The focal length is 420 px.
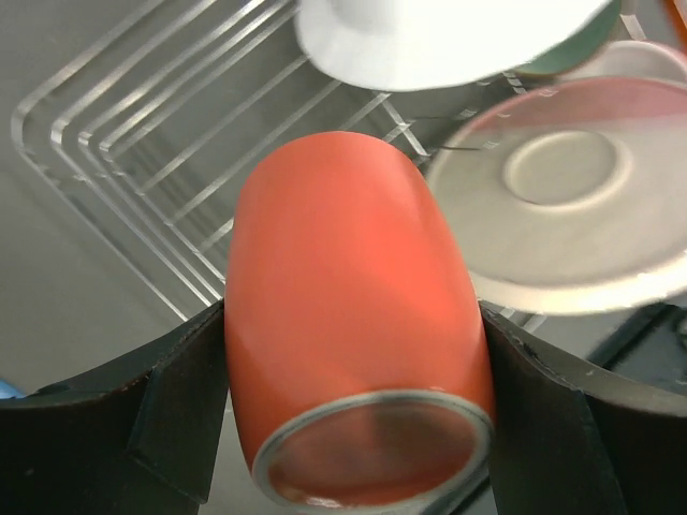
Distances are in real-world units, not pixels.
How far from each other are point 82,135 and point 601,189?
14.31 inches

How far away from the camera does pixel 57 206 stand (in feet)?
1.034

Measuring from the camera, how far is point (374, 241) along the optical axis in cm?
10.6

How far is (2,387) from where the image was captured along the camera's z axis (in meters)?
0.319

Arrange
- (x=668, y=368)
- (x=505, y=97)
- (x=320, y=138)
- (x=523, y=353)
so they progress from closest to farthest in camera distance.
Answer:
1. (x=523, y=353)
2. (x=320, y=138)
3. (x=505, y=97)
4. (x=668, y=368)

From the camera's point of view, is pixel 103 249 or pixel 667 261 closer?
pixel 667 261

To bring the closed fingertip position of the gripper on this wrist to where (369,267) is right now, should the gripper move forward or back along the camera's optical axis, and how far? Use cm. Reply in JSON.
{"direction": "back", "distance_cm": 4.9}

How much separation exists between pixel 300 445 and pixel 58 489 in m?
0.043

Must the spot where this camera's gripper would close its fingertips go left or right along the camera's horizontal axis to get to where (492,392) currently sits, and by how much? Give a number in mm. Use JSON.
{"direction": "right", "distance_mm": 35}

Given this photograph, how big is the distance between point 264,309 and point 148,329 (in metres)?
0.289

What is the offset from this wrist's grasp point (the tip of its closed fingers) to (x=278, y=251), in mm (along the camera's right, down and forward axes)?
(-19, -21, -41)

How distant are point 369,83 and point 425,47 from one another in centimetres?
3.6

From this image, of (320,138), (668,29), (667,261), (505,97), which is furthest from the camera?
(505,97)

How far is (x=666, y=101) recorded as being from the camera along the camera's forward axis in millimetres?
269

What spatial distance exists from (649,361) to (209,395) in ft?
1.777

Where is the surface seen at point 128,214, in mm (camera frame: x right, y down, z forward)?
(-174, -35, 328)

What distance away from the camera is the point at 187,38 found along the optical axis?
318 millimetres

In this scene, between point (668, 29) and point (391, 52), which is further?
point (668, 29)

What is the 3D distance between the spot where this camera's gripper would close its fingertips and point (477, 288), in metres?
0.139

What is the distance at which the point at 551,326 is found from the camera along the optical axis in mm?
445

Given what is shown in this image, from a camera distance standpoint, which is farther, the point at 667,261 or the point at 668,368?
the point at 668,368

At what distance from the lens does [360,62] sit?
0.246 meters

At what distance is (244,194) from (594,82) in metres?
0.295

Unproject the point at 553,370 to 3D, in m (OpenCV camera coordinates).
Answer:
(0.042, 0.023, 0.085)

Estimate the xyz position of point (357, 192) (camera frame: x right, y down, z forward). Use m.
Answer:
(0.003, -0.019, 0.121)

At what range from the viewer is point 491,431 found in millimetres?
100

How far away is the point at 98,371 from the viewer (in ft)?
0.285
